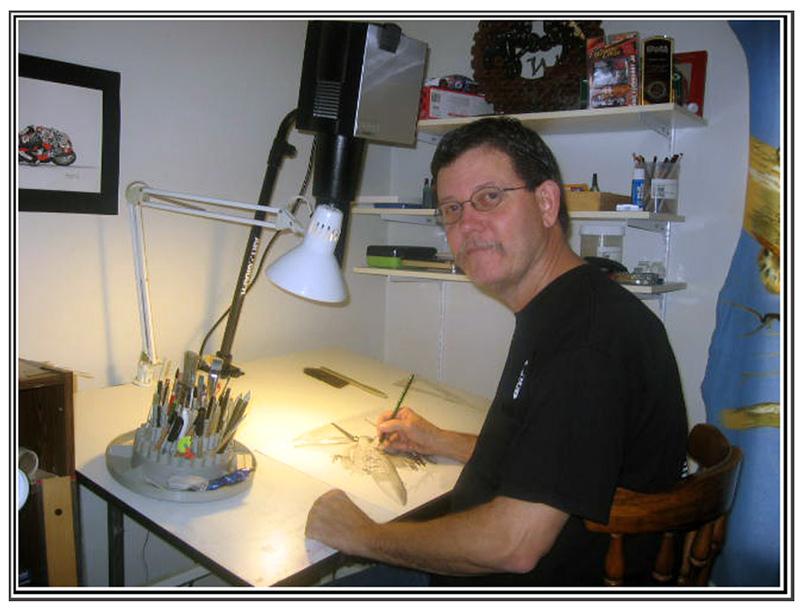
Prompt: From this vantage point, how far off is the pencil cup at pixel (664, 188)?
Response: Looks like 2.17 m.

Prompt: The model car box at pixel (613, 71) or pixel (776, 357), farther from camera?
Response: Looks like the model car box at pixel (613, 71).

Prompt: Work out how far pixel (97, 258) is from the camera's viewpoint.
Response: Approximately 2.07 m.

